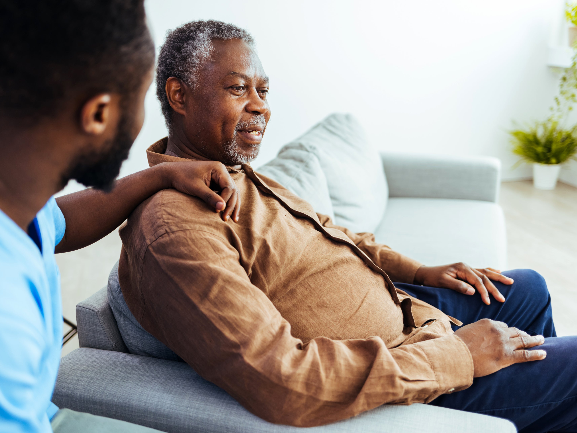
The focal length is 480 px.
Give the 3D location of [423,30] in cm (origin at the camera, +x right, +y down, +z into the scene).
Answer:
(104, -144, 373)

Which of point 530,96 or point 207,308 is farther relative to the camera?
point 530,96

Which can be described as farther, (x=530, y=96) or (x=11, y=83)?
(x=530, y=96)

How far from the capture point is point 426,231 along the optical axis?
6.92ft

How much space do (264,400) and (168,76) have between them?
0.86 m

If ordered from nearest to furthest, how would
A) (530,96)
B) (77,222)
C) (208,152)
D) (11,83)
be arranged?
(11,83) → (77,222) → (208,152) → (530,96)

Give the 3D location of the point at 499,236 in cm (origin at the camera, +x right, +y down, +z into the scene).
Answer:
(91, 9, 208)

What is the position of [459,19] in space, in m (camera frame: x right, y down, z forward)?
(1.34, -1.54, 3.78)

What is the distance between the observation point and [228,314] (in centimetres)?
81

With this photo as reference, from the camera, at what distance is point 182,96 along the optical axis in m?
1.22

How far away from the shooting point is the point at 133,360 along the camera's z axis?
1.02m

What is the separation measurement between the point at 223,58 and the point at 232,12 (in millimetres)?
2234

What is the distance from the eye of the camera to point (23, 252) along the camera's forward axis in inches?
23.0

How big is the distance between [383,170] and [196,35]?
5.25 feet

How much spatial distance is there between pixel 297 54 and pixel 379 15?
715mm

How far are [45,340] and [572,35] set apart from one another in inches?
177

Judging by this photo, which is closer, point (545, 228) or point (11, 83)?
point (11, 83)

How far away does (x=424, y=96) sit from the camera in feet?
12.8

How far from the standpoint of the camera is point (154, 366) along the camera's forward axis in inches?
39.7

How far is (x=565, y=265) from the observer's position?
2702 millimetres

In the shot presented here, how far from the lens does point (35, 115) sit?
0.56 metres

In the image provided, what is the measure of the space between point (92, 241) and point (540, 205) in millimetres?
3532

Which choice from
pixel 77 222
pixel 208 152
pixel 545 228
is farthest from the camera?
pixel 545 228
